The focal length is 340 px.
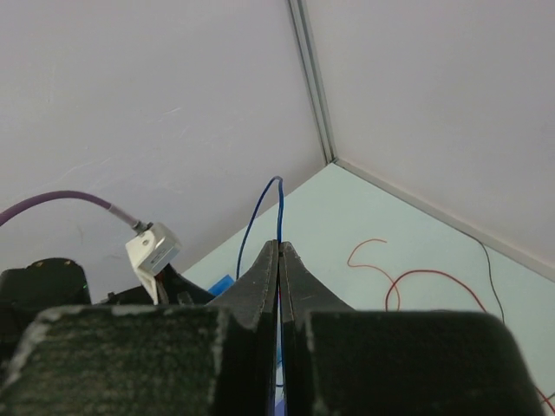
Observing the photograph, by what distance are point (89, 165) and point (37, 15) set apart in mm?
242

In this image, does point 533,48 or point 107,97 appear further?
point 107,97

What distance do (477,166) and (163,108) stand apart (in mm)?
587

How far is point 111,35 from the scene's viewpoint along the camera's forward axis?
1.804ft

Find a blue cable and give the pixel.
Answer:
[255,211]

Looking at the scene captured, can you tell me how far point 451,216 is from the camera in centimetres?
70.8

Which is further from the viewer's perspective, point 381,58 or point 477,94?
point 381,58

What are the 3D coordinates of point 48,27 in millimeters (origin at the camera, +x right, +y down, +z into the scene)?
(-348, -274, 502)

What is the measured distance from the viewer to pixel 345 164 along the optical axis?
92.4 centimetres

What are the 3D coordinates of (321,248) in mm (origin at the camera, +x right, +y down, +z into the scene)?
(88, 84, 748)

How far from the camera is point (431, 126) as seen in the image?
0.615m

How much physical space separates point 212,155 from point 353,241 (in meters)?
0.365

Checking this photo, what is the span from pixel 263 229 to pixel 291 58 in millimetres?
402

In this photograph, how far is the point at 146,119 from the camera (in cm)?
64.4

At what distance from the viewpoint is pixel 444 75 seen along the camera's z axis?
53.3 cm

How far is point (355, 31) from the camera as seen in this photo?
0.625 meters

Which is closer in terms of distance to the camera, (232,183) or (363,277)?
(363,277)

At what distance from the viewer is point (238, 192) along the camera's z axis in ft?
2.799
